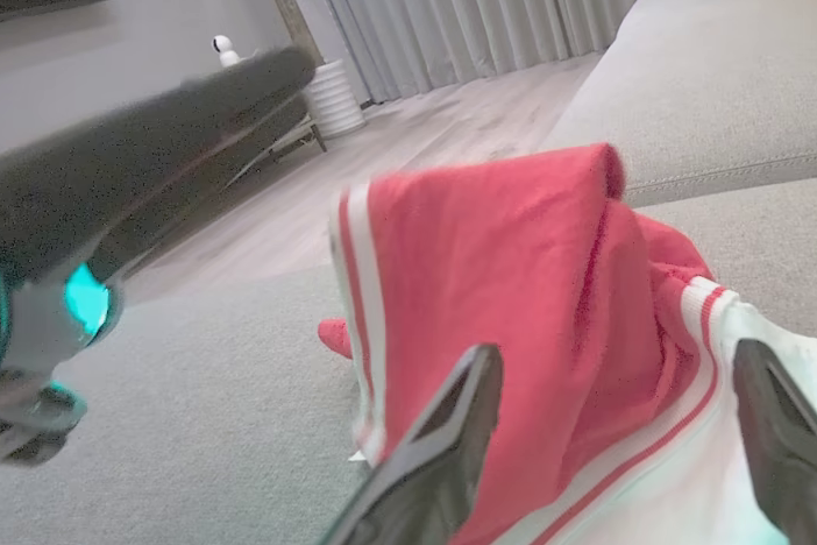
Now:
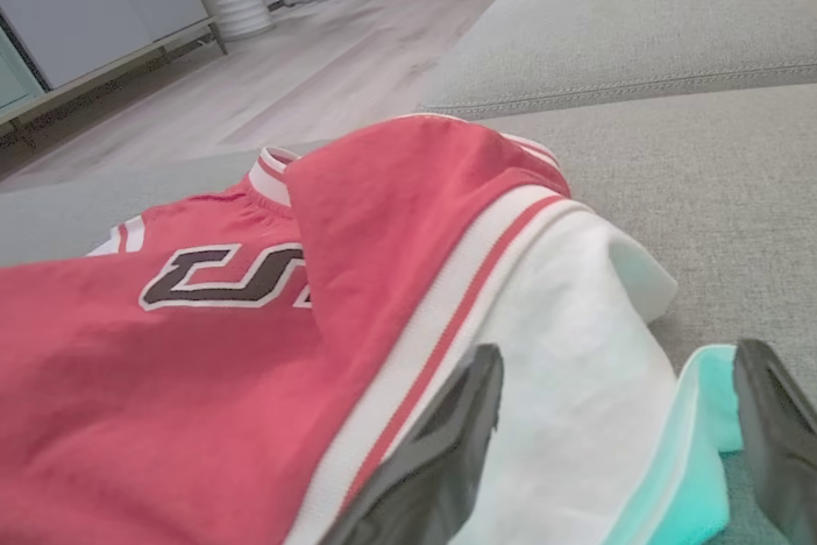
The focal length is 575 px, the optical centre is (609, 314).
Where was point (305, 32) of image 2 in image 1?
[393, 126]
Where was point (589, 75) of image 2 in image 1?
[672, 166]
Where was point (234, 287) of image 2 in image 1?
moved
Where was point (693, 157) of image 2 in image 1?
[790, 254]
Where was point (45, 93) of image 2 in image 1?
hidden
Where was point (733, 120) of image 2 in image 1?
out of view
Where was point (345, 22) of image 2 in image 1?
[428, 115]
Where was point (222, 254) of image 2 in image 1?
moved
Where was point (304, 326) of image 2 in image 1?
hidden
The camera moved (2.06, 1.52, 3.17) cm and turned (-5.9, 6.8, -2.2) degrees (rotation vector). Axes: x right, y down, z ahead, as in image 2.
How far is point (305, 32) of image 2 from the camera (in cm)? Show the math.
Same point in image 1: (393, 126)
Lens distortion: small
Corrected for the turn = (393, 126) rotated by (5.9, -6.8, 2.2) degrees = (309, 35)
Shift in x = 309 − 305 = 4 px, too small to triangulate
Depth by eye ≈ 274.3 cm
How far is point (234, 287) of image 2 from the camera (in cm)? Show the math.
Same point in image 1: it moved, so can't triangulate
Depth by eye ≈ 18.1 cm
